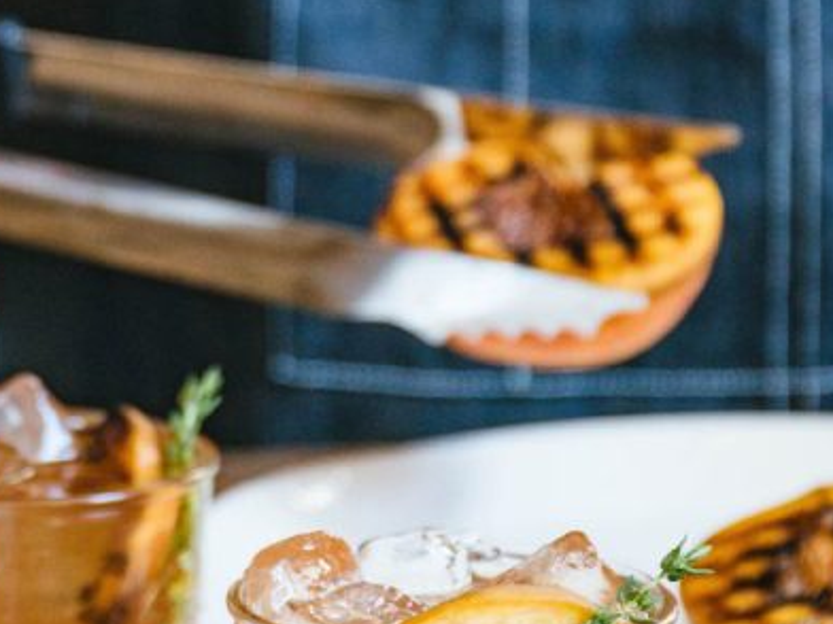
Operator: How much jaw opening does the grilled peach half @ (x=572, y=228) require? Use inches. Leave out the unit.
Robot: 3.2
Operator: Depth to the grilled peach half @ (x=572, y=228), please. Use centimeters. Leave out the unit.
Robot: 94.0
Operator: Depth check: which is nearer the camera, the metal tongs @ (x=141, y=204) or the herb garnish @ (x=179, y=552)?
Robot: herb garnish
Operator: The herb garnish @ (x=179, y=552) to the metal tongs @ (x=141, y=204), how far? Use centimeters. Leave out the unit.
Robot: 18.4
